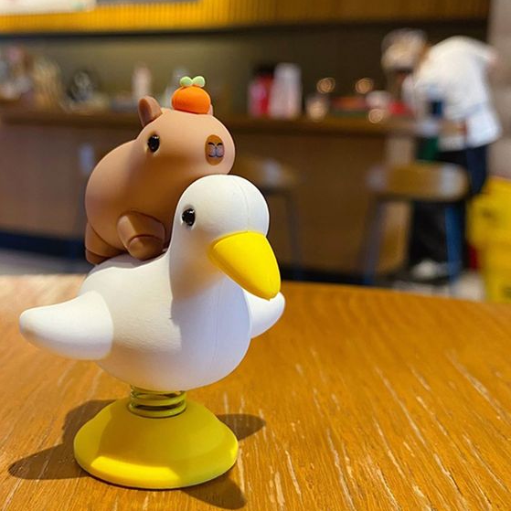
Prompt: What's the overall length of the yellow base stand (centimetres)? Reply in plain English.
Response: The longest measurement of the yellow base stand is around 4.0 cm.

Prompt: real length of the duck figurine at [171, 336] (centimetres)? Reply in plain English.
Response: Lengthwise, the duck figurine at [171, 336] comes in at around 7.8 cm.

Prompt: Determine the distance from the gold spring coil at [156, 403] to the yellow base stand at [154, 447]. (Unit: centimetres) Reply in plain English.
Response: The Euclidean distance from the gold spring coil at [156, 403] to the yellow base stand at [154, 447] measures 1.2 cm.

